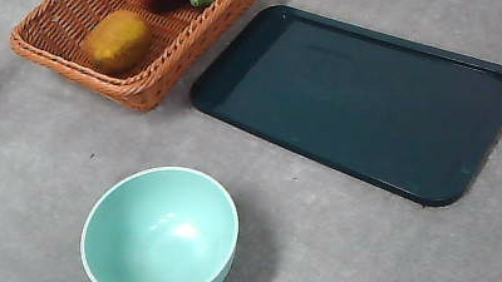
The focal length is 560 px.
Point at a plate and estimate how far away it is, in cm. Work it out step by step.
Location: (359, 100)
Edge pixels: (231, 42), (494, 147)
Size in pixels = sqrt((494 - 231)^2 + (147 - 42)^2) = 283 px
Physical size: about 27.0 cm
Distance = focal length * physical size / size in pixels = 560 * 27.0 / 283 = 53.4 cm
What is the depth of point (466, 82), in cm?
50.4
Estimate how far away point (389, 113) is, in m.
0.502
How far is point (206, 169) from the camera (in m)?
0.512
